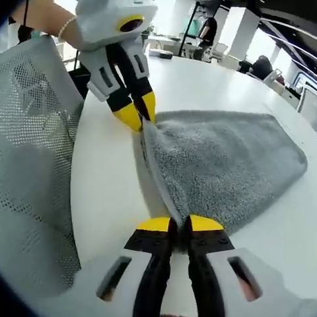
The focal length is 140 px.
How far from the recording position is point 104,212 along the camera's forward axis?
11.9cm

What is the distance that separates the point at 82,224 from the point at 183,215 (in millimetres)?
96

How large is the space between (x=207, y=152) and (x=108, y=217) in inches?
5.35

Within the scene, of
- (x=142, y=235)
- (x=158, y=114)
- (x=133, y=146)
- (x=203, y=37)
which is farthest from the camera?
(x=203, y=37)

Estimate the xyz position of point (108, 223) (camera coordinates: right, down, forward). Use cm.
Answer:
(-4.7, 5.9, 11.3)

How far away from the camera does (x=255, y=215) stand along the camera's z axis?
0.405 feet

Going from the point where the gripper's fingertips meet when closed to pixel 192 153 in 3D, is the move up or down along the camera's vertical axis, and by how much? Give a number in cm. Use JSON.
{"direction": "up", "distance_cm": 5.8}

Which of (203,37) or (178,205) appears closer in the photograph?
(178,205)

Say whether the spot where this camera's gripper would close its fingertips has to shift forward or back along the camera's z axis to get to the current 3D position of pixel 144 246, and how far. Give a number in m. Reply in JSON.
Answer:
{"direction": "back", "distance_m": 0.057}

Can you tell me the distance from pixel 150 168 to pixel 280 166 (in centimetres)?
21.5

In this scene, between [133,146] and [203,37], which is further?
[203,37]

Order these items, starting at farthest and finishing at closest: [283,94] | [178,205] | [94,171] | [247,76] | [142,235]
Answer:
[283,94] → [247,76] → [94,171] → [178,205] → [142,235]

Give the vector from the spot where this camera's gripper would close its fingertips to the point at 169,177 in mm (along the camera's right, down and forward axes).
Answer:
(-16, -32, 15)

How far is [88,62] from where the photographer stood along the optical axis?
114 millimetres

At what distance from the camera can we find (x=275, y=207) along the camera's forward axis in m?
0.134

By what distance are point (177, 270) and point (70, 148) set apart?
19.1 cm

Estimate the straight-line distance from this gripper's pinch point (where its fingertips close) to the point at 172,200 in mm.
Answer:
19

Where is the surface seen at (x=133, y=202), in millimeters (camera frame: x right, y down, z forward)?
(-25, 43, 129)

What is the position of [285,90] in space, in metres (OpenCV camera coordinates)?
(2.280, -1.258, 1.537)

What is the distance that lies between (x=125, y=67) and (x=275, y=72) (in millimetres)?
2255

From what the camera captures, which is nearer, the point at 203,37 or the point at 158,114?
the point at 158,114

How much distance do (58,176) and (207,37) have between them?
3115 mm

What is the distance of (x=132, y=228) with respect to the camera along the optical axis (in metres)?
0.113

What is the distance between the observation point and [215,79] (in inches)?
16.87

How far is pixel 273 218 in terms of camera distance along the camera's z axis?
4.91 inches

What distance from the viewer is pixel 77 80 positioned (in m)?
0.591

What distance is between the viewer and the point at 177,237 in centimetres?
10.7
